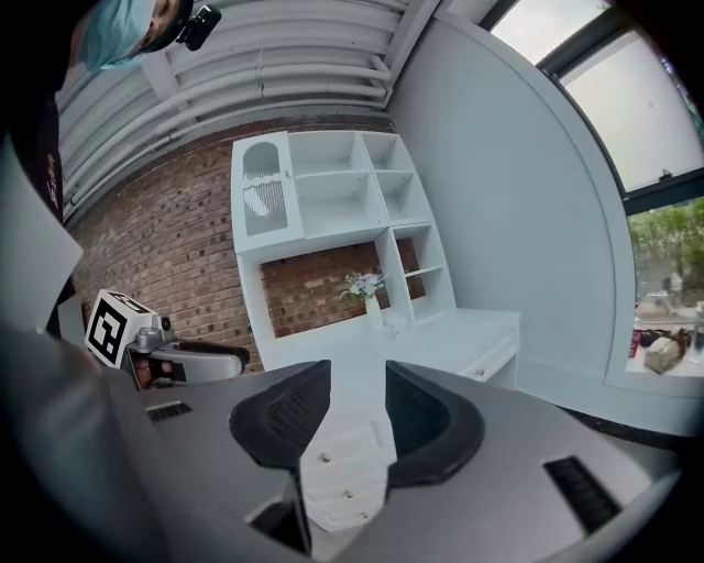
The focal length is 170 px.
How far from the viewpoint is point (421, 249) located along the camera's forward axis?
0.984m

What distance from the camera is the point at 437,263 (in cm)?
88.8

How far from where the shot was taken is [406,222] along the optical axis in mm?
819

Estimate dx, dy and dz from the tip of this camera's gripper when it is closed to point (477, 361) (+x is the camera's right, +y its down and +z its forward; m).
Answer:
(0.391, 0.195, 0.311)

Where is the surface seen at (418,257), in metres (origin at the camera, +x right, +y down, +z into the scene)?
(0.418, -0.155, 1.036)

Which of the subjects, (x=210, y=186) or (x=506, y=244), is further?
(x=210, y=186)

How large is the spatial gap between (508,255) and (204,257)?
5.951 feet

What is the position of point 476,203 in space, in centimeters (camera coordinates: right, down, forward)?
(73.4, -46.6, 81.0)

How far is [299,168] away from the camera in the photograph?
3.057 feet

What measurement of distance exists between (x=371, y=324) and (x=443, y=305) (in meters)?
0.447

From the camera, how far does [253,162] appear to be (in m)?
0.649

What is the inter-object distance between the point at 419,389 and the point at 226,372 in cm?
17.4

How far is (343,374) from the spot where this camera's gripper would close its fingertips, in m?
0.485

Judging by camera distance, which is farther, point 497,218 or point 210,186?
point 210,186

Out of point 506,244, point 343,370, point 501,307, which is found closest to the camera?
point 343,370

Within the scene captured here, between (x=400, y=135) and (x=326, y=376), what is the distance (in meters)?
1.757

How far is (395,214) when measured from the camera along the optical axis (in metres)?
1.049

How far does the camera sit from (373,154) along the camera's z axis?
1.005m

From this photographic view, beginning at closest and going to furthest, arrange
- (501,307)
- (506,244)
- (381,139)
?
1. (506,244)
2. (501,307)
3. (381,139)

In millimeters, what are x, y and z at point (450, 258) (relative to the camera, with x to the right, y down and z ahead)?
(691, -163, 1093)

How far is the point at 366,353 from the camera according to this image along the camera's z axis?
63.2 cm

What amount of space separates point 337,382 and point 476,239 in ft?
3.530

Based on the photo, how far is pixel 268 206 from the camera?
2.153 ft

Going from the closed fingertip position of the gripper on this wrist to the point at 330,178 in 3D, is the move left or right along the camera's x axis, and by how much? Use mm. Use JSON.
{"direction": "left", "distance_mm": 118}

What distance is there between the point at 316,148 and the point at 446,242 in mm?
1087

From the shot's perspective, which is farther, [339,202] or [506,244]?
[339,202]

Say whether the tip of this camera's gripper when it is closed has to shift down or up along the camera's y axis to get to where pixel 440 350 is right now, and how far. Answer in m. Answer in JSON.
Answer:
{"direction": "down", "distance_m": 0.179}
